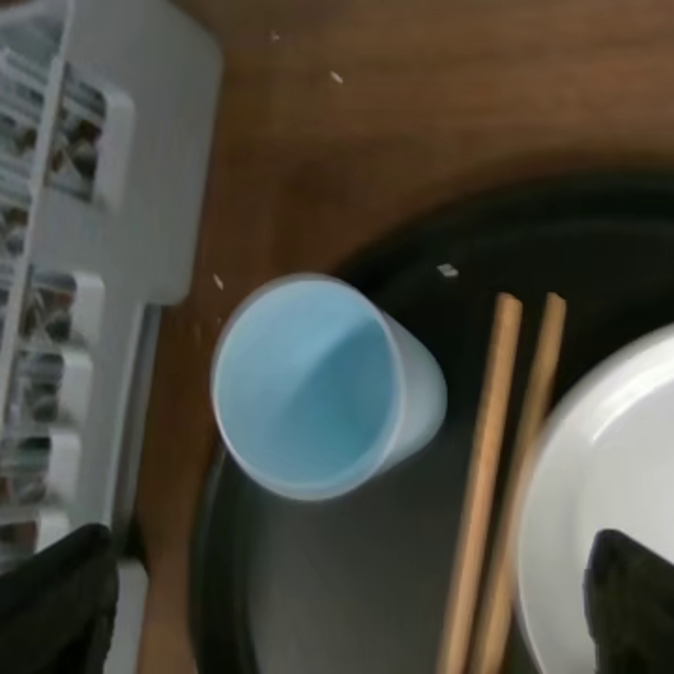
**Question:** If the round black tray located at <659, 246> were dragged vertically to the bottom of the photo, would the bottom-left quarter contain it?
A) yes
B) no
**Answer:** B

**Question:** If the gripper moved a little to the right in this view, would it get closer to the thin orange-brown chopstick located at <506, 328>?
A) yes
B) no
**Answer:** A

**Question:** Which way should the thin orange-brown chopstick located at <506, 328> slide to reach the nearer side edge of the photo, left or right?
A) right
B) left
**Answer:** A

